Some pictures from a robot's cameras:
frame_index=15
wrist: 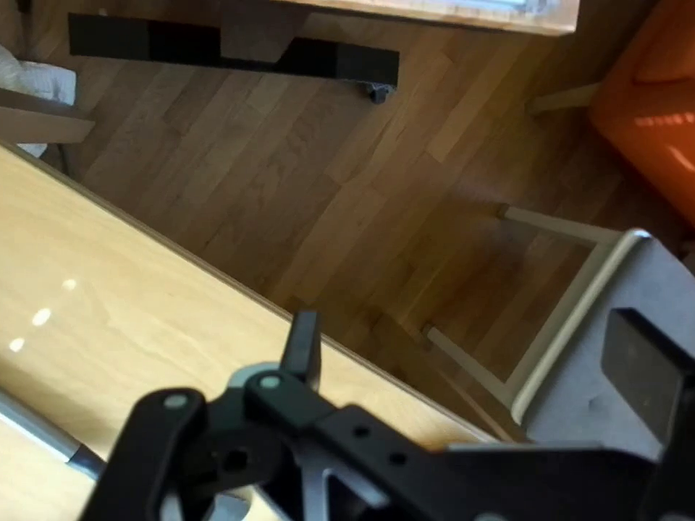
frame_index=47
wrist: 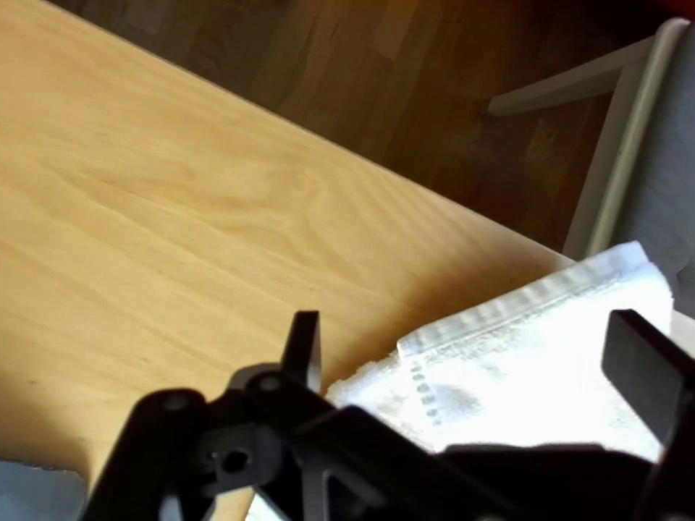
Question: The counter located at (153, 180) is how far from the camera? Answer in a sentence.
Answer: Its depth is about 0.24 m.

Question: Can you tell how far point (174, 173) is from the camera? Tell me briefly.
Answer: 0.24 m, roughly.

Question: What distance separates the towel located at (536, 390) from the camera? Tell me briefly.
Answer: 0.25 m or so.

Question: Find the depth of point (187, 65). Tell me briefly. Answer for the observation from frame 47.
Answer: Close to 0.95 m.

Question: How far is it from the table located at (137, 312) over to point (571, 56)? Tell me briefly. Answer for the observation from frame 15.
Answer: Somewhere around 1.24 m.

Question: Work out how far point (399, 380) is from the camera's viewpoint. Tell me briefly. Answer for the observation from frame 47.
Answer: About 0.25 m from the camera.

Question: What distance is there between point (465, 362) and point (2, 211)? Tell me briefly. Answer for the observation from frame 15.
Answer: Somewhere around 0.96 m.

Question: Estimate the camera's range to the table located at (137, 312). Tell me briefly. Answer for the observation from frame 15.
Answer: Maybe 0.49 m.

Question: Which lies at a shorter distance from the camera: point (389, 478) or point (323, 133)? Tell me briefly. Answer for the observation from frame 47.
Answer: Looks like point (389, 478).

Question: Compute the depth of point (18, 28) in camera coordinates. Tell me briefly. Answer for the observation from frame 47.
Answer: Depth: 0.22 m.

